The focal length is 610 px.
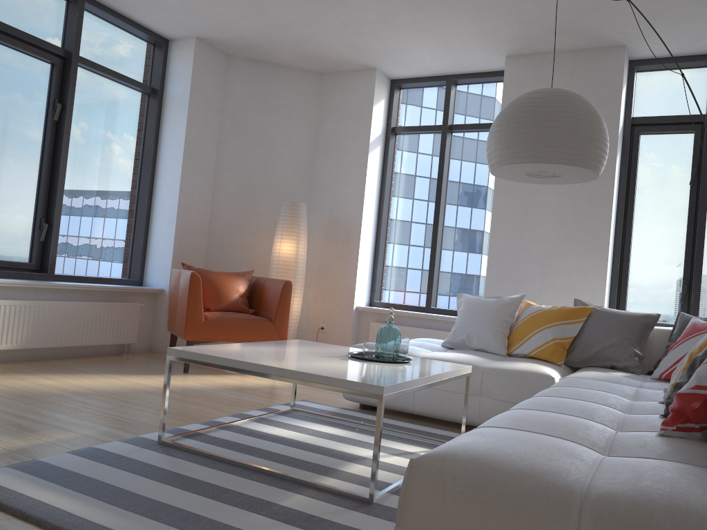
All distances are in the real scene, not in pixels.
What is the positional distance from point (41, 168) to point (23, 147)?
216 millimetres

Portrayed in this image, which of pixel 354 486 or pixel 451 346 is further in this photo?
pixel 451 346

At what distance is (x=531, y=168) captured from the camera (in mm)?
2999

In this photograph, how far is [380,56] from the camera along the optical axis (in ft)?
19.2

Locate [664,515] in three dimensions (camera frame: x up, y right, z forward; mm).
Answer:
(-507, 631, 1241)

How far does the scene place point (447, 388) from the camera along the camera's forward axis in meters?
3.65

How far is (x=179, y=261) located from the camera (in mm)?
5793

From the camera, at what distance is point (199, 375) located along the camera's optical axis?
474 centimetres

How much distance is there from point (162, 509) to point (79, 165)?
4.09 meters

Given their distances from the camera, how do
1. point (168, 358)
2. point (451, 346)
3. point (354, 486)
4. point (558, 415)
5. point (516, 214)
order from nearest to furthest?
point (558, 415) → point (354, 486) → point (168, 358) → point (451, 346) → point (516, 214)

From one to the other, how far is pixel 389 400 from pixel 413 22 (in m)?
3.09

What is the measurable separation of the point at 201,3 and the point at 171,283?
2.35 metres

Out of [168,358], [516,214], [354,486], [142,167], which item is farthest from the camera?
[142,167]

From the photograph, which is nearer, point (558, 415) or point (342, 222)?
point (558, 415)

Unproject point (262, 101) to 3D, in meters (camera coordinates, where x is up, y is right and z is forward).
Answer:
(1.68, -0.94, 6.27)

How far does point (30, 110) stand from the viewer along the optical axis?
16.0 ft

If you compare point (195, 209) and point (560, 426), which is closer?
point (560, 426)

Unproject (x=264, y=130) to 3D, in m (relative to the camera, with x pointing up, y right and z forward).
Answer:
(1.38, -0.92, 6.28)

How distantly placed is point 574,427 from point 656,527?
2.23 ft

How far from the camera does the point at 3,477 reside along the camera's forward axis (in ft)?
7.08

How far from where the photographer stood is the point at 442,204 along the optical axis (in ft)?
20.1

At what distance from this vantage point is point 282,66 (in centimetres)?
634

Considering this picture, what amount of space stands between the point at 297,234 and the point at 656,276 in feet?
10.5
